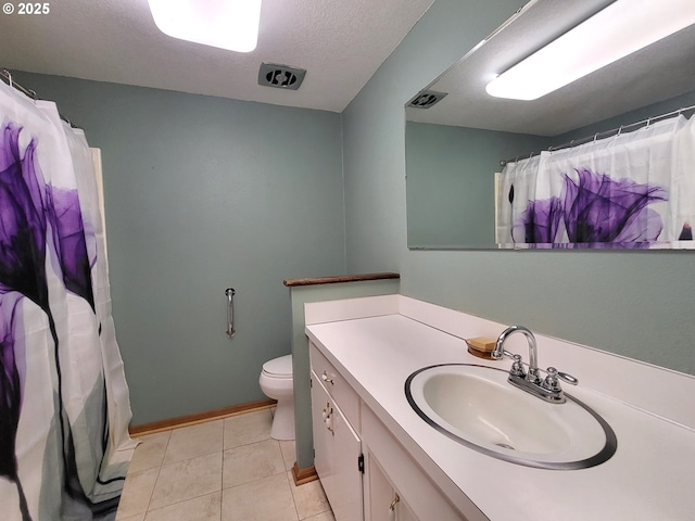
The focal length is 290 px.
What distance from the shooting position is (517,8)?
3.06 ft

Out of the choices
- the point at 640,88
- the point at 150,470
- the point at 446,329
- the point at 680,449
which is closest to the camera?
the point at 680,449

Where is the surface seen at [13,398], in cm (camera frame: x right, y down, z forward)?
(-120, 50, 103)

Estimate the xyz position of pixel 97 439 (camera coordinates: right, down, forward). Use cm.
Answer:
(-131, 94, 150)

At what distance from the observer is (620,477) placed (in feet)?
1.63

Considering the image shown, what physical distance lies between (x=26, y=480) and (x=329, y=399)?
114 cm

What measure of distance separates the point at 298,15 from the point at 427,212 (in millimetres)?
1113

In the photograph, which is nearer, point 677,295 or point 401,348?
point 677,295

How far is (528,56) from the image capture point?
37.0 inches

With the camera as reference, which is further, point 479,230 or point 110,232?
point 110,232

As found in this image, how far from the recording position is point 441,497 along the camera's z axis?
541mm

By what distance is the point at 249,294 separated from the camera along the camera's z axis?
2139mm

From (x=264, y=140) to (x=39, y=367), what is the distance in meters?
1.76

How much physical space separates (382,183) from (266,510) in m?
1.80

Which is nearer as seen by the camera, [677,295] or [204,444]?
[677,295]

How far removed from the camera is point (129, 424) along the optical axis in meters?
1.90

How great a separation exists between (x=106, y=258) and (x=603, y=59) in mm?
2510

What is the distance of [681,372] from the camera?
0.63 metres

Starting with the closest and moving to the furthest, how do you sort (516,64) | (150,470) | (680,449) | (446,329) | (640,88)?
1. (680,449)
2. (640,88)
3. (516,64)
4. (446,329)
5. (150,470)

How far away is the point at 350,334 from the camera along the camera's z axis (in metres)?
1.28

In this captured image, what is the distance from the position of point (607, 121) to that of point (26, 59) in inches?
105

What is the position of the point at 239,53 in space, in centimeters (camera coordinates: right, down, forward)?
(-60, -115, 159)

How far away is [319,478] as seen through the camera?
4.62 ft
